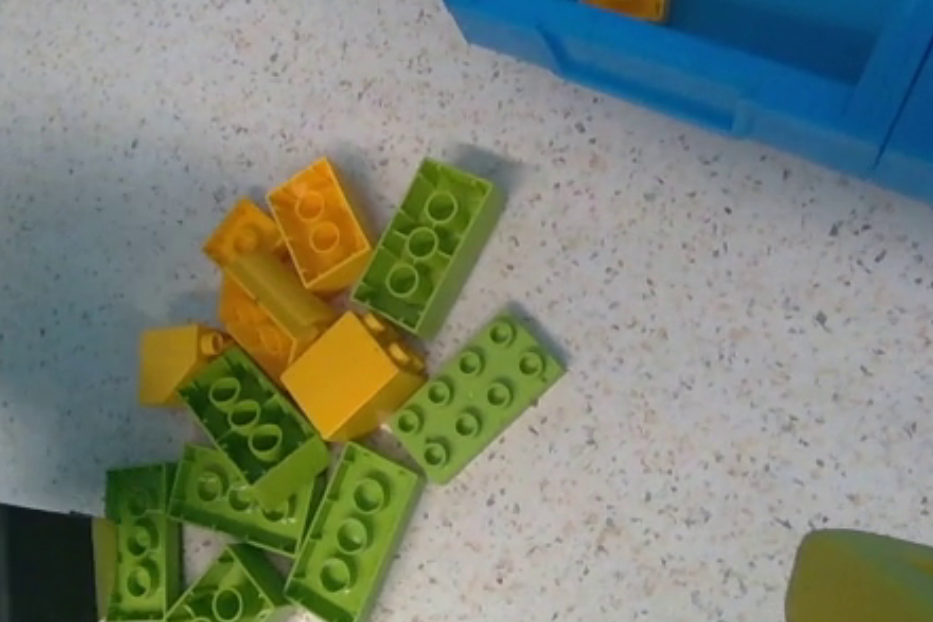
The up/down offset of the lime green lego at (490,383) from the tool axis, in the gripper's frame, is 10.2 centimetres down.
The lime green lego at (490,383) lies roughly 21.7 centimetres from the fingertips.
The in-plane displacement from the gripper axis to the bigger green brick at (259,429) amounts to 4.1 centimetres left and 12.3 centimetres down.
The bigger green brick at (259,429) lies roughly 22.6 centimetres from the fingertips.
